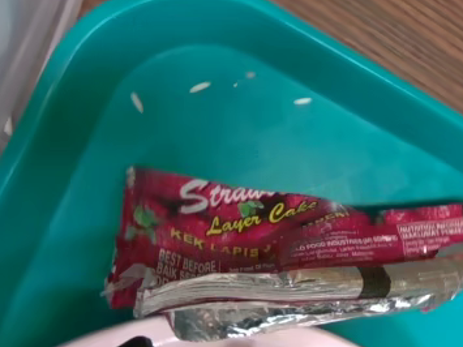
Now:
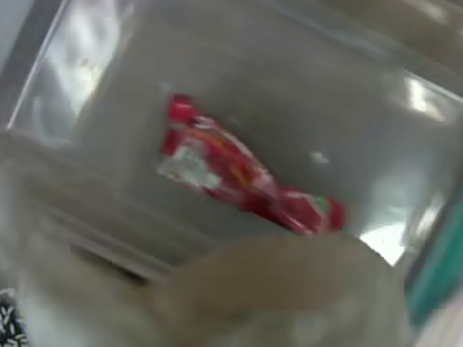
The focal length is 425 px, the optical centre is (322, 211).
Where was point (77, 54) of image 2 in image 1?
out of view
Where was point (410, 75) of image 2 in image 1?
out of view
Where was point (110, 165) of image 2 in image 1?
out of view
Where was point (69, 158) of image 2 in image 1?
out of view
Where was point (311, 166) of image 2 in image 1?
out of view
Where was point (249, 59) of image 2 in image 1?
out of view
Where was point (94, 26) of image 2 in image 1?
out of view
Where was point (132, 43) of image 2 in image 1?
out of view
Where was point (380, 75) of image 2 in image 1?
out of view
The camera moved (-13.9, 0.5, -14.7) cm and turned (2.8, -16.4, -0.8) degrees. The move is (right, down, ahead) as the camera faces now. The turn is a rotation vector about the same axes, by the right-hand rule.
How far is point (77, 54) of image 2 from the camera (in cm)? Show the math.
Same point in image 1: out of view, so can't triangulate
Depth ≈ 30.0 cm
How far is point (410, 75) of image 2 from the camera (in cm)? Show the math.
Same point in image 1: out of view, so can't triangulate
Depth ≈ 29.9 cm
